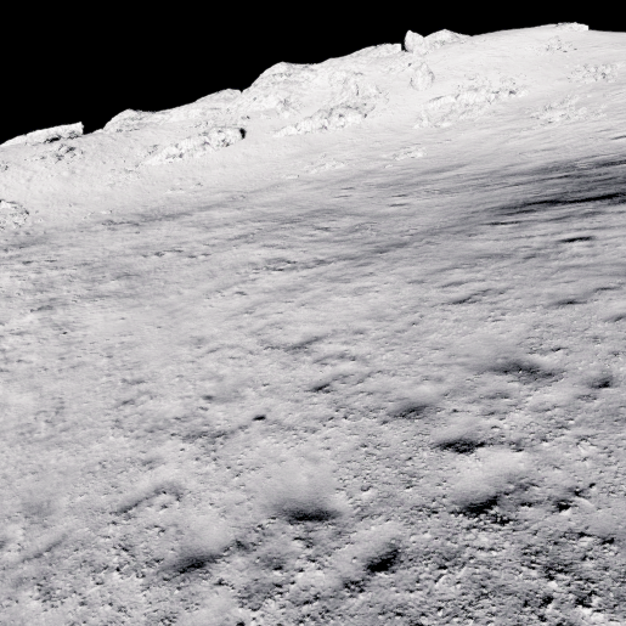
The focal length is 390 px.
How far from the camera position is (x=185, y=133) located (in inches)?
2156

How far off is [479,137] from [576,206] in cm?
2718

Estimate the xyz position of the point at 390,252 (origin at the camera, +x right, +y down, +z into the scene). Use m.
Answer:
(2.89, -2.23, 14.54)

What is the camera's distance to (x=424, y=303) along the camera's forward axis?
10.1 metres

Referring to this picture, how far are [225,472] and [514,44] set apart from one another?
65430 mm

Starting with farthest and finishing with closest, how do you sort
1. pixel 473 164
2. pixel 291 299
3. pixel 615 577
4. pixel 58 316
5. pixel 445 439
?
pixel 473 164 > pixel 58 316 > pixel 291 299 > pixel 445 439 > pixel 615 577

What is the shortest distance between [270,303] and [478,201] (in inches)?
471

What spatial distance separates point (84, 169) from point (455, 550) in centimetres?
5581

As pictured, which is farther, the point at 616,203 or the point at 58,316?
the point at 58,316

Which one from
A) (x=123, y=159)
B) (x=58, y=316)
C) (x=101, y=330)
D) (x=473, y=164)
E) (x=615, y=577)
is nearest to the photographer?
(x=615, y=577)

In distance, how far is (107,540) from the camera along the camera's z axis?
20.8 feet

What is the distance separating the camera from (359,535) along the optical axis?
15.8ft

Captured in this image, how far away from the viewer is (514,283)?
9477mm

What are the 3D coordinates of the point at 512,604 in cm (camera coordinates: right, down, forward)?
(190, 278, 358)

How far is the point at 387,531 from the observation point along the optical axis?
15.5ft

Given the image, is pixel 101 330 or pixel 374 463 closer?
pixel 374 463

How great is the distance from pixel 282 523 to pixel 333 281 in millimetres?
9153

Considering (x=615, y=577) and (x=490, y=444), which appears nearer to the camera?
(x=615, y=577)

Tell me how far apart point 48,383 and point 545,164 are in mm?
29078

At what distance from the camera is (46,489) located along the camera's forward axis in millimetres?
8182

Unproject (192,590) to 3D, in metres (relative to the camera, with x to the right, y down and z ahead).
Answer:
(-1.58, 3.64, 4.95)

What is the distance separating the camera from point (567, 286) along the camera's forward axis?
8.62 meters

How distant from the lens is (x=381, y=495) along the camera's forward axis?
525 centimetres
